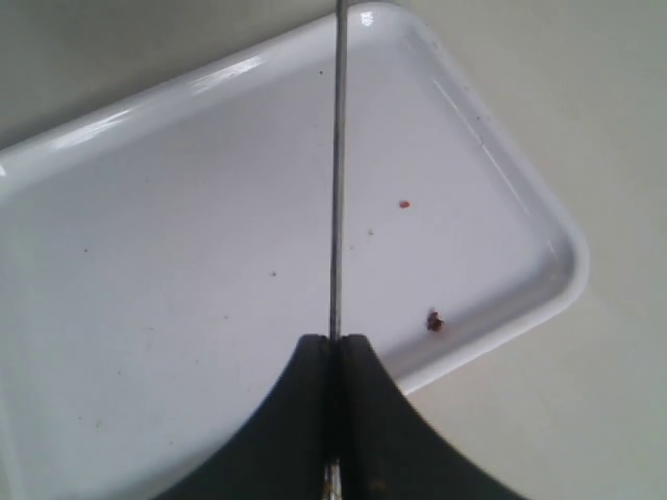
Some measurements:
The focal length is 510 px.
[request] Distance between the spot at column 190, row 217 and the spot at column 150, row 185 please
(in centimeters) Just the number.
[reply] 2.8
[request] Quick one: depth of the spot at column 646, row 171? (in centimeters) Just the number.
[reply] 25.4
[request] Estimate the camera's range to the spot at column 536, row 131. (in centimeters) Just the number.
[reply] 26.5
